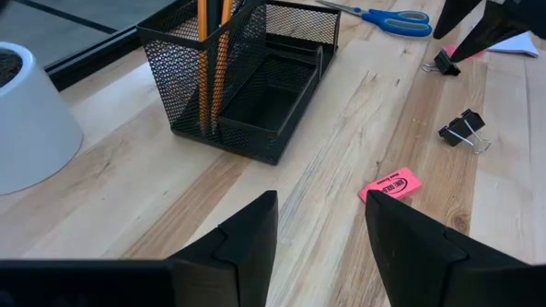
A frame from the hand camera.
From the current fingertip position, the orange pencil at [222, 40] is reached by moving 3 inches left, 2 inches up and 5 inches forward.
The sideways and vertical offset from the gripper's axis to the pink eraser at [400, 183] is 3 inches right and 2 inches down.
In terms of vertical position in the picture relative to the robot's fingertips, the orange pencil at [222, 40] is further up.
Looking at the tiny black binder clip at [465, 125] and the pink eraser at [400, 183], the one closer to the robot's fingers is the pink eraser.
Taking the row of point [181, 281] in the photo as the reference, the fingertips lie above it.
